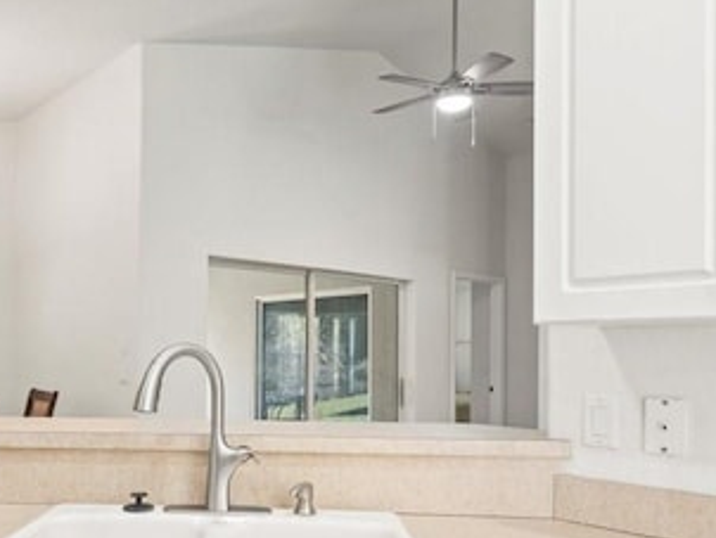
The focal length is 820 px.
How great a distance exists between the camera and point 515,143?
7581 mm

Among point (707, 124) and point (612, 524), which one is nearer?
point (707, 124)

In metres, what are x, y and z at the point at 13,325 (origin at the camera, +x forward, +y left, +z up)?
(6.06, 2.68, -0.43)

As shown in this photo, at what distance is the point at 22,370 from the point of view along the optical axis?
5961 mm

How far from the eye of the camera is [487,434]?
2003 mm

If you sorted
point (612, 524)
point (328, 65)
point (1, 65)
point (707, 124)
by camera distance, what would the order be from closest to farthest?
point (707, 124) → point (612, 524) → point (1, 65) → point (328, 65)

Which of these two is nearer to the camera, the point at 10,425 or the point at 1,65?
the point at 10,425

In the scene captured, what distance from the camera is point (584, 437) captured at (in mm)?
1840

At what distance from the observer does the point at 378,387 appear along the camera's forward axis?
20.6 ft

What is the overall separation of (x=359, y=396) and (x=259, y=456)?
4.35 metres

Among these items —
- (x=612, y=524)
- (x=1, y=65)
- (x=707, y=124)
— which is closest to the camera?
(x=707, y=124)

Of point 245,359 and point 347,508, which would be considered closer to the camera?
point 347,508

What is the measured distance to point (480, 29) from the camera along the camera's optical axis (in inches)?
220

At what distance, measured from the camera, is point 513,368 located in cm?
764

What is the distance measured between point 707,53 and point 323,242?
4408 mm

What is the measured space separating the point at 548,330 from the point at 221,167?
3.57 m

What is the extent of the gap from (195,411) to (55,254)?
172 centimetres

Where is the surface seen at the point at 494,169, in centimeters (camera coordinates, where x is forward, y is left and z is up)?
(768, -115, 84)

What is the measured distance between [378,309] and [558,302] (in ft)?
15.9

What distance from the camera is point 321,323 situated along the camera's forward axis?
580cm

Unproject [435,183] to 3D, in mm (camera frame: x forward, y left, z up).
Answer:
(6791, -568, 645)

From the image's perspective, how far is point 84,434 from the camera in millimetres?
1833

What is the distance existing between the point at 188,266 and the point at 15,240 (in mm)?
2056
